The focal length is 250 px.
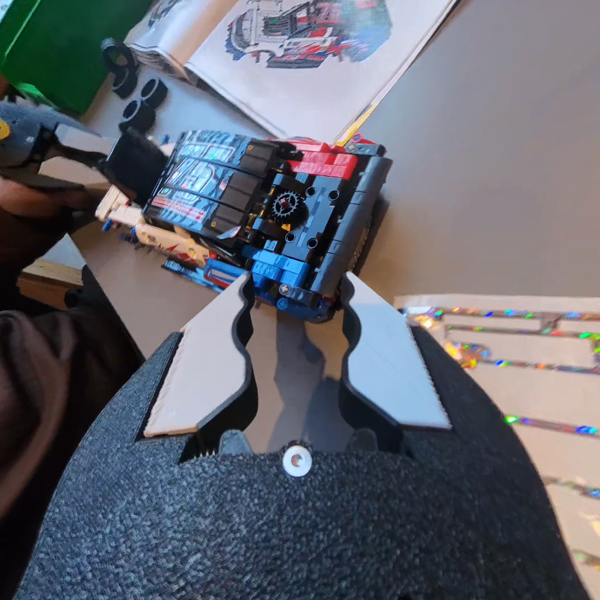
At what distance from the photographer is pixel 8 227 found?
324 mm

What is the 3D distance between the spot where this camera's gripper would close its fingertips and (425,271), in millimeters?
85

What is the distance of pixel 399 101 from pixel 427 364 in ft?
0.74

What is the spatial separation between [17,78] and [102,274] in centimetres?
38.8

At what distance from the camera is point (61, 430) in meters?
0.27

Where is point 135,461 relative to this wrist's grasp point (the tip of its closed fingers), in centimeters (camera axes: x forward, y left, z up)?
(-9.8, 3.5, -4.9)

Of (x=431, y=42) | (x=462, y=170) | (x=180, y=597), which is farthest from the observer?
(x=431, y=42)

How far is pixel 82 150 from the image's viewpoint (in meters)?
0.29

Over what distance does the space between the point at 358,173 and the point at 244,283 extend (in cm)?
10.2

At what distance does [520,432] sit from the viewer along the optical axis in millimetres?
128

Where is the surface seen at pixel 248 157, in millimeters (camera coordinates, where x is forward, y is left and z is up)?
(172, 35, 97)

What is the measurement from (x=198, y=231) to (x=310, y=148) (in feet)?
0.31

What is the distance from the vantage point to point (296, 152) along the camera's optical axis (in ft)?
0.56

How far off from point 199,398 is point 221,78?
34.7 cm

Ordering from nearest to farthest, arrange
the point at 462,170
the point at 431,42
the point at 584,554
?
the point at 584,554, the point at 462,170, the point at 431,42

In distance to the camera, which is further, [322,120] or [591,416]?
[322,120]

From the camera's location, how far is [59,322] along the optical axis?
34.7cm

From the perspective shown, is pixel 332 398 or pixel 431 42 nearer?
pixel 332 398

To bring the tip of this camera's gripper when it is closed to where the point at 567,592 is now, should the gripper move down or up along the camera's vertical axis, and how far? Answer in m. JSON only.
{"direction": "down", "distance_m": 0.060}

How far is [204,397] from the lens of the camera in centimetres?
6.8

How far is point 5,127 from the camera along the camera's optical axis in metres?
0.26

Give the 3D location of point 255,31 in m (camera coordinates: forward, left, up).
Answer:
(0.287, 0.051, 0.305)

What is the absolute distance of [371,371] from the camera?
77 mm

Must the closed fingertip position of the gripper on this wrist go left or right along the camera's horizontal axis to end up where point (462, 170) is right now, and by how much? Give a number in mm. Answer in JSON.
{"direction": "right", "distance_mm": 112}

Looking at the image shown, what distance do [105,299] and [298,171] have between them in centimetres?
42.7

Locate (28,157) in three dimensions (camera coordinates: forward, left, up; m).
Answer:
(0.262, 0.282, 0.149)
